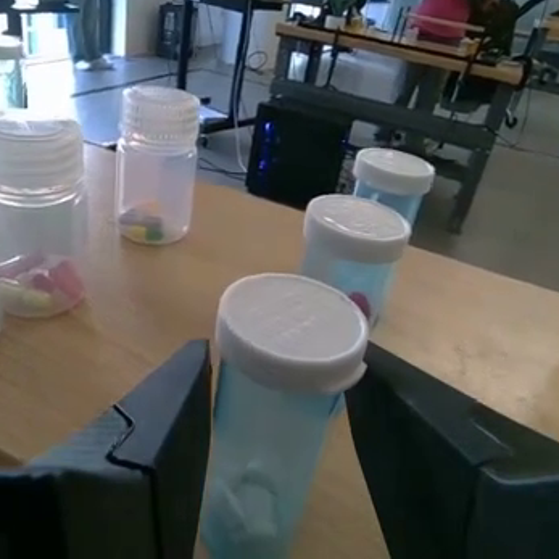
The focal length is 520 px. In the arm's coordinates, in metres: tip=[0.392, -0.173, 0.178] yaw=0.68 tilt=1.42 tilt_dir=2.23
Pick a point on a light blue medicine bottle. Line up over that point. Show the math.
Light blue medicine bottle: pixel (277, 401)
Spot straight below the gripper: (285, 358)
Offset right in the image ~ -0.005 m
Offset up in the image ~ -0.023 m
Image right, in the arm's axes = (cos(yaw), sin(yaw)) = (cos(0.68), sin(0.68)) = (0.778, 0.629)
Image up, in the arm's axes = (-sin(yaw), cos(yaw)) = (-0.629, 0.778)
Move = offset right * image right + offset up * image up = -0.005 * (0.778, 0.629) + (-0.023) * (-0.629, 0.778) = (0.011, -0.021) m
New position = tip + move = (0.392, -0.173) + (0.011, -0.021) = (0.403, -0.194) m
Distance to move = sqrt(0.011**2 + (-0.021)**2) = 0.024 m
Lined up before the move (within 0.02 m)? 0.024 >= 0.02, so no
